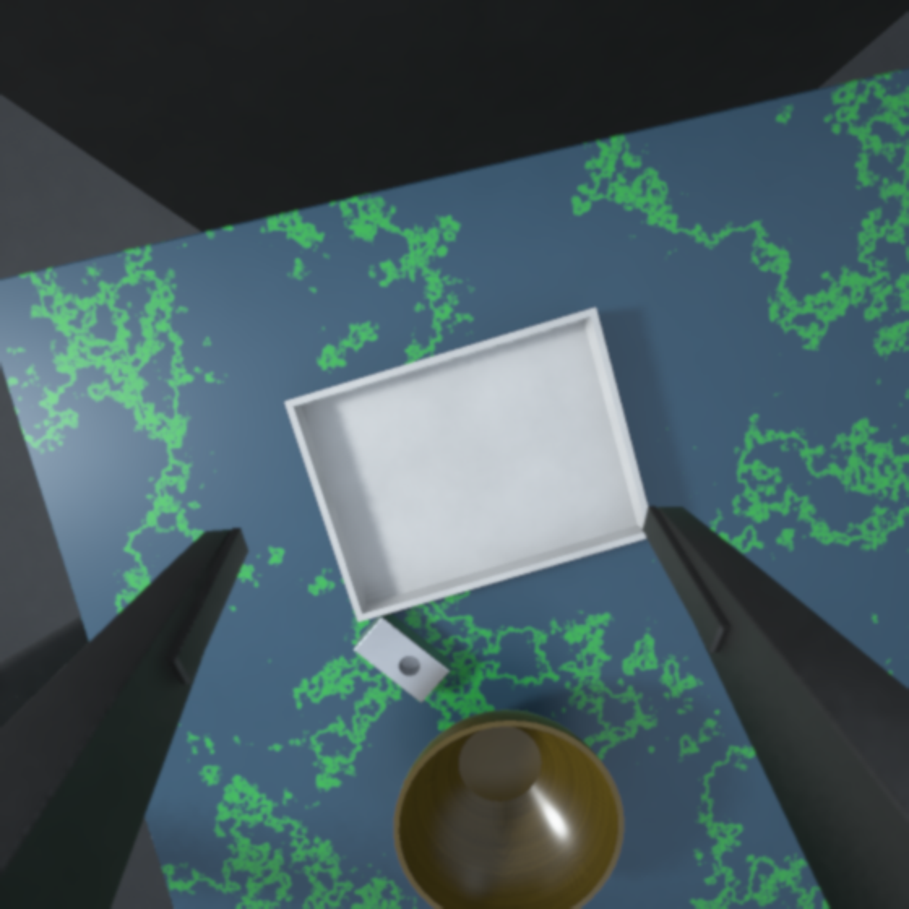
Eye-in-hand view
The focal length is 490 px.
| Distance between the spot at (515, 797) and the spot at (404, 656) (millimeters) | 145 |
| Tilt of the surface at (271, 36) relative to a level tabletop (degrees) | 90 |
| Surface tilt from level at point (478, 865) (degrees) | 54 |
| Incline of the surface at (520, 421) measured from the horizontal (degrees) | 0 |
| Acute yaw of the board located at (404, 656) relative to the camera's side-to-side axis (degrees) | 40 |
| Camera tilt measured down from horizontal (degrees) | 84 |
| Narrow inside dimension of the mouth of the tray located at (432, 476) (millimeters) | 152 |
